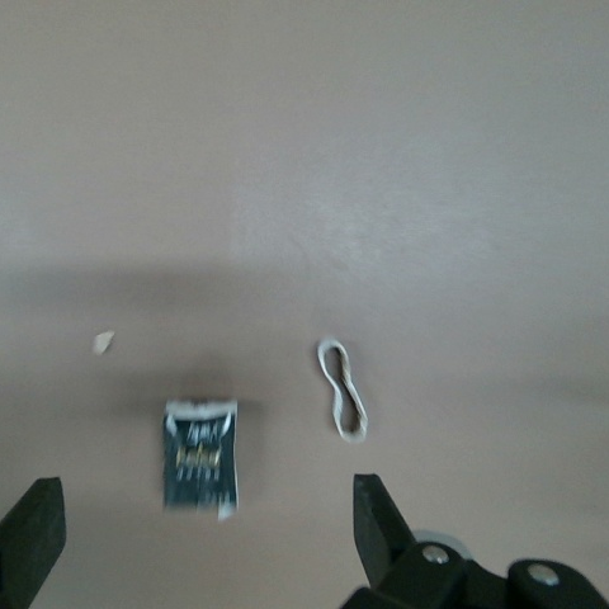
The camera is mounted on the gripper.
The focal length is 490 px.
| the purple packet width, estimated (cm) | purple packet not visible |
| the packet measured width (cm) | 5 |
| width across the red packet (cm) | not in this picture |
